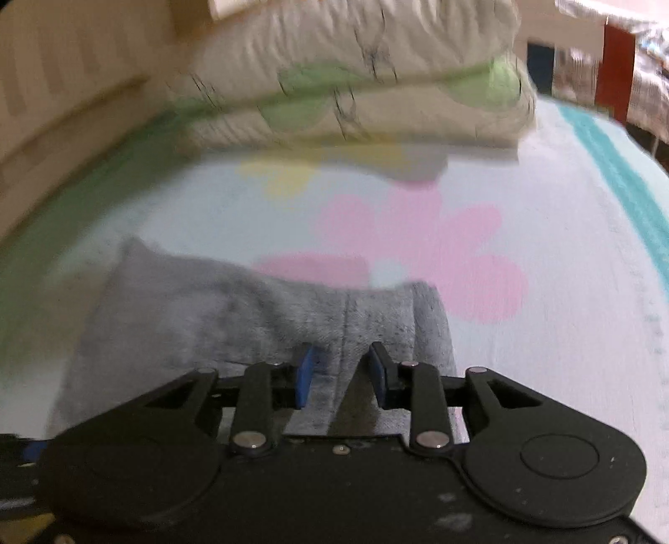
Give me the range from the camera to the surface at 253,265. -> Its depth is about 12.1 inches.
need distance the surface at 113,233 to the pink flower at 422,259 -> Looks like 19.1 inches.
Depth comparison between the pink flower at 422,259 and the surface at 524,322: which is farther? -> the pink flower at 422,259
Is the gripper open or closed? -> It's open.
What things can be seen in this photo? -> There is a folded grey cloth, a stack of patterned bedding or pillows, a flower-print sheet, a light wooden frame and a black gripper.
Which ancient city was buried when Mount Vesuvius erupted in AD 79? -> The Roman city of Pompeii was buried by that eruption, along with nearby towns such as Herculaneum.
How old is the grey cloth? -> I can't tell how old the grey cloth is from a photo.
